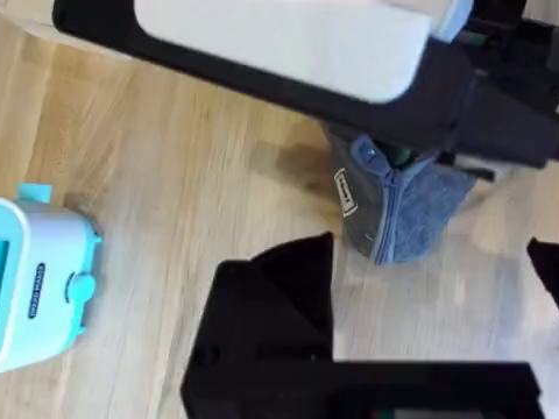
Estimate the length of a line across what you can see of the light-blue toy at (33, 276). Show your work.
Physical span ≈ 14.6 cm
Edges: (33, 184), (33, 363)
Apparent span = 363 - 184 = 179 px
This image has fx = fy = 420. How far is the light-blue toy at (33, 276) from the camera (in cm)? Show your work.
Distance = focal length × physical span / apparent span = 420 × 14.6 / 179 = 34.3 cm
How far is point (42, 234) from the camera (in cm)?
32.8
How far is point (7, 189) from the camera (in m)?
0.424
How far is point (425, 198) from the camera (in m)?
0.320
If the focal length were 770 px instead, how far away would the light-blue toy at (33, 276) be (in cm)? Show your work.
Distance = focal length × physical span / apparent span = 770 × 14.6 / 179 = 62.8 cm
